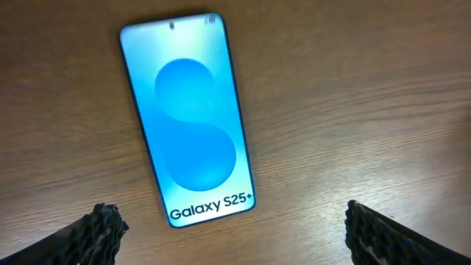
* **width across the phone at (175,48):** 7.4 cm
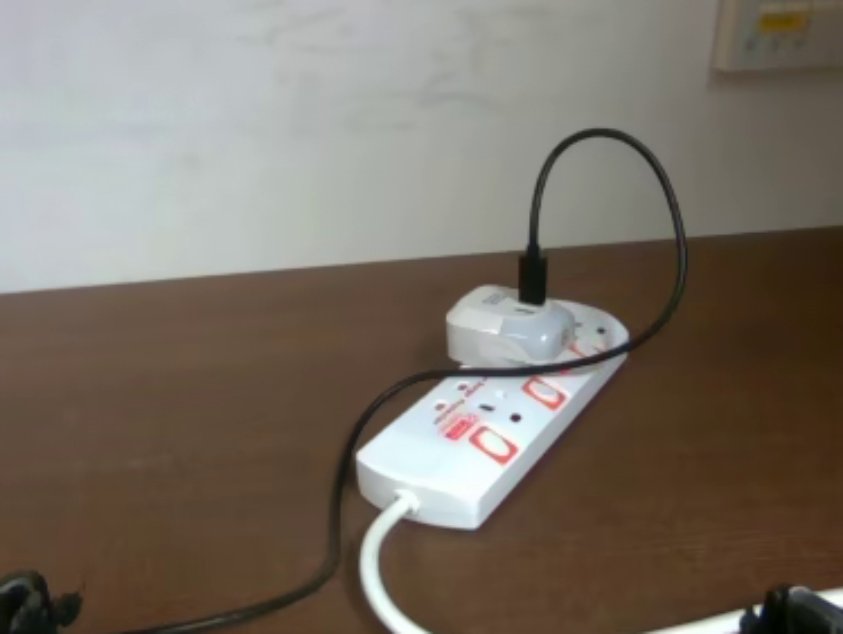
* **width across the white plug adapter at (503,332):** 4.1 cm
